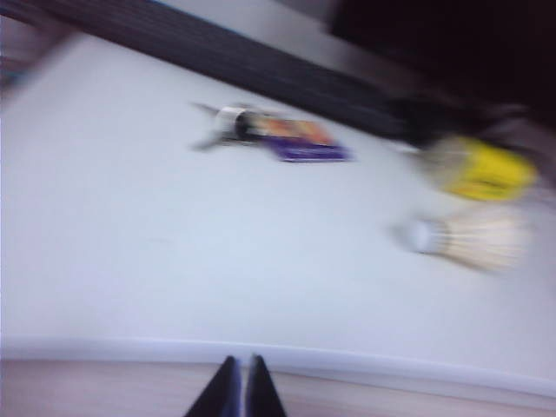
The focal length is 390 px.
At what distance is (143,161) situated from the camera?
0.909 ft

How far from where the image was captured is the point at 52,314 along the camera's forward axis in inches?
6.81

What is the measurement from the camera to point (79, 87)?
12.36 inches

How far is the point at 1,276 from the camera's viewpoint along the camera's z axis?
17.5 cm

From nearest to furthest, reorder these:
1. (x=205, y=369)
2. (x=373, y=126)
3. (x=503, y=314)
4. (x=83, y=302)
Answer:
(x=83, y=302) → (x=205, y=369) → (x=503, y=314) → (x=373, y=126)

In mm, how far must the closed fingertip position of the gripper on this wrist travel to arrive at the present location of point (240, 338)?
113

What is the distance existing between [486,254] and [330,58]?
369 millimetres

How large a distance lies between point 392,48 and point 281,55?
138mm

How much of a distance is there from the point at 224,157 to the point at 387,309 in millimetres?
172

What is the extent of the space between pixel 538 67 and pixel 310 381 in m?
0.478

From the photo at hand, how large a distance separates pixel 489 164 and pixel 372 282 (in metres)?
0.247

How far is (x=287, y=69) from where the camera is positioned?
0.476 meters

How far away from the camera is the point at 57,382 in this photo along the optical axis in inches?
7.17

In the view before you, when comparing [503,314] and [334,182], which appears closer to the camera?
[503,314]

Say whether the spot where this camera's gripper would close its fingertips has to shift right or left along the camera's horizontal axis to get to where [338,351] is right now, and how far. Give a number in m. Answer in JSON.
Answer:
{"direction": "right", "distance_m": 0.039}

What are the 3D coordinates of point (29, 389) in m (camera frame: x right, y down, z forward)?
(-0.114, 0.080, 0.175)

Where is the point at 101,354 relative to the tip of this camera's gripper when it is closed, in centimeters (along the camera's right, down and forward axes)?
(-7.2, 2.6, 7.9)

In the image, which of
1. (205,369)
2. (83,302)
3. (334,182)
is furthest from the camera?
(334,182)

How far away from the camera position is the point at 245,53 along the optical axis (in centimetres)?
46.0

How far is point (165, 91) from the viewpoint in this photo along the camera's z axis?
14.42 inches

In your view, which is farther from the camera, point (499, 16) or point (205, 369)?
point (499, 16)

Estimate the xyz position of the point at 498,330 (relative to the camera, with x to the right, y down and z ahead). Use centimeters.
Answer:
(16.2, 9.2, 30.2)

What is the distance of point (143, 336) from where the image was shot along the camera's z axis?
18.3 centimetres

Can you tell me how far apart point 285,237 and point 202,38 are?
0.280m

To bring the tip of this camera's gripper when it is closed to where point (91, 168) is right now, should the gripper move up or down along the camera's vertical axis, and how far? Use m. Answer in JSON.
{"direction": "up", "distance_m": 0.064}

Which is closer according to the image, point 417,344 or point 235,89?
point 417,344

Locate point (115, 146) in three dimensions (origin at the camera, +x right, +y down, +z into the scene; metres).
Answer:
(-0.119, -0.044, 0.277)
